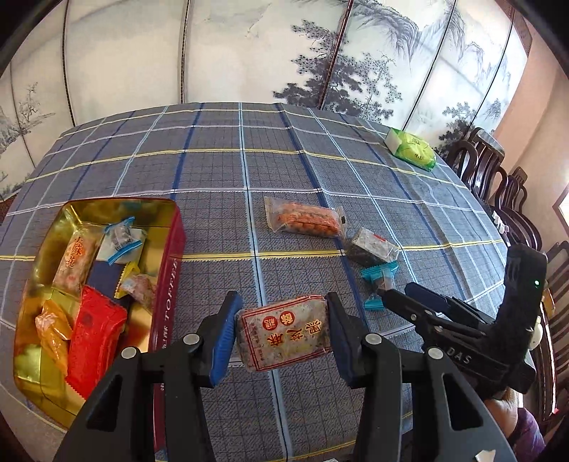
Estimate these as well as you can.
Prompt: Would cropping away the right half of the photo leave the blue-ended candy @ (379, 284) in it?
Response: no

Prompt: In OpenGL-style texture coordinates with v = 0 at the bottom of the image, which has the greater v, the blue-ended candy @ (379, 284) or the green tissue pack?
Response: the green tissue pack

Prompt: For a loop over y counting up from 0 in top-left-origin pixel coordinates, which is reached first, the green tissue pack or the dark seed packet @ (372, 247)?
Response: the green tissue pack

Prompt: Applying a synthetic depth-of-field filter focused right near the lens, which would lose less detail, the blue-ended candy @ (379, 284) or the green tissue pack?
Response: the blue-ended candy

